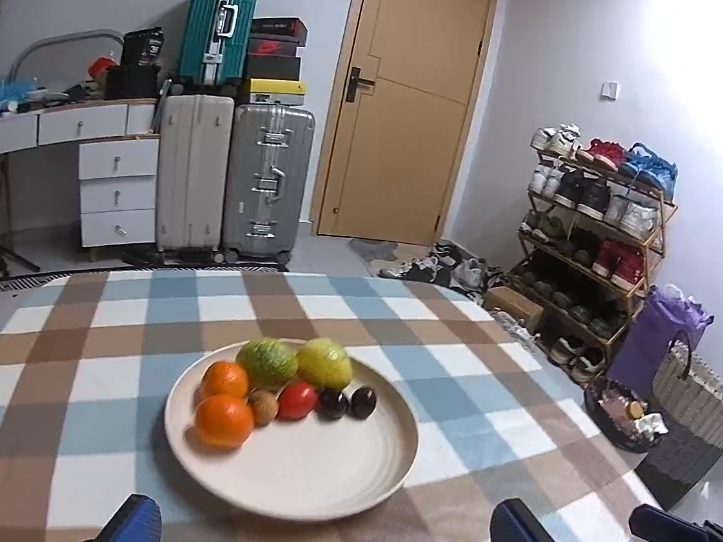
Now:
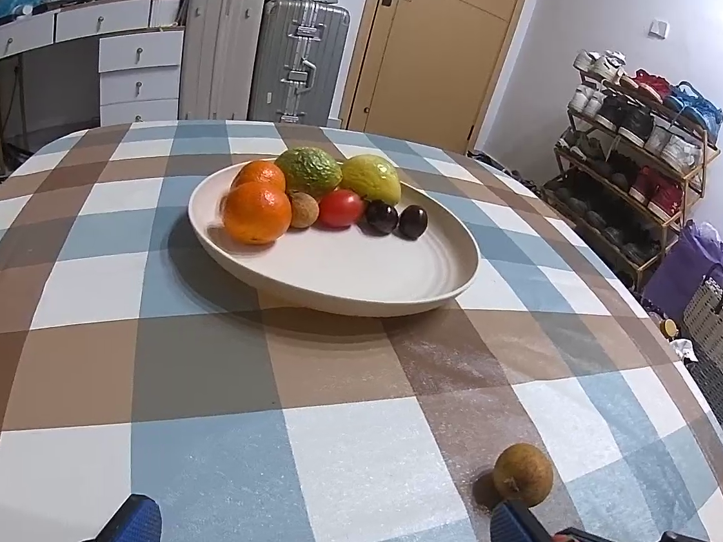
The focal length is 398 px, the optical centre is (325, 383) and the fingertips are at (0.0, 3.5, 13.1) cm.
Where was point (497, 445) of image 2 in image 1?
out of view
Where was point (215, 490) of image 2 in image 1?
out of view
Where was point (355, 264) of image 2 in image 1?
[310, 463]
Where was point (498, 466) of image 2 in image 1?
out of view
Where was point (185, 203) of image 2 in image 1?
[163, 396]
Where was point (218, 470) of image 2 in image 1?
out of view
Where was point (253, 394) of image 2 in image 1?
out of view
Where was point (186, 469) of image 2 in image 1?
out of view
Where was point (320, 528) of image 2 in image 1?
out of view
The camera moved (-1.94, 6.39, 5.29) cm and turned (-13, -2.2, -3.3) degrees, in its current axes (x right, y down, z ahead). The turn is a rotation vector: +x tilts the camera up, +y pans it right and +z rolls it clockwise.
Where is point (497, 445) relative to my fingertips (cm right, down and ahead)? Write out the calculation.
Match in image 1: out of view, so can't triangulate
Depth by eye: about 17.7 cm
Right of the camera: about 8.3 cm
Down from the camera: about 3.0 cm
From the fingertips = (right, down, depth) - fingertips = (8.3, 3.0, 17.7) - (0.0, 3.5, 13.1) = (8.3, -0.5, 4.6) cm
Would closing now pinch that exact spot? no
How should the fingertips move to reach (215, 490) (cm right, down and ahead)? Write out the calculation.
Match in image 1: out of view, so can't triangulate
Depth by eye: about 13.8 cm
Right of the camera: about -4.0 cm
Down from the camera: about 3.9 cm
From the fingertips = (right, down, depth) - fingertips = (-4.0, 3.9, 13.8) - (0.0, 3.5, 13.1) = (-4.0, 0.4, 0.7) cm
Would closing now pinch that exact spot? maybe
